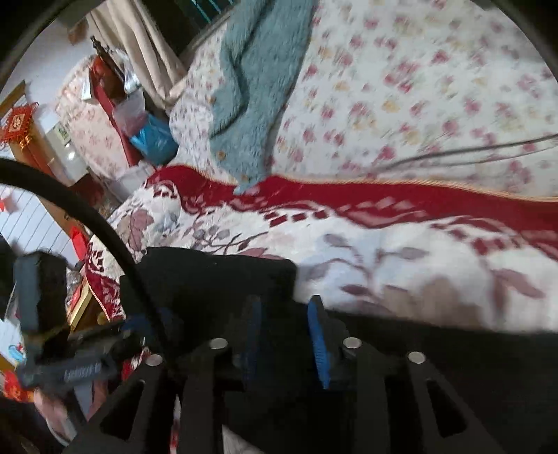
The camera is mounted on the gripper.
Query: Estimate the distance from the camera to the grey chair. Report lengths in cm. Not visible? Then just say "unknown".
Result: unknown
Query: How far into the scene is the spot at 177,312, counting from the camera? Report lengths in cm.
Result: 21.4 centimeters
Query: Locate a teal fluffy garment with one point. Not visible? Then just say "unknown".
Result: 251,87
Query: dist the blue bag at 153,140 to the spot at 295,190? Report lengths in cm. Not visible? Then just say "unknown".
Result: 91.2 centimeters
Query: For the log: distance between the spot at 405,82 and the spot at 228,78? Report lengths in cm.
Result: 39.5 centimeters
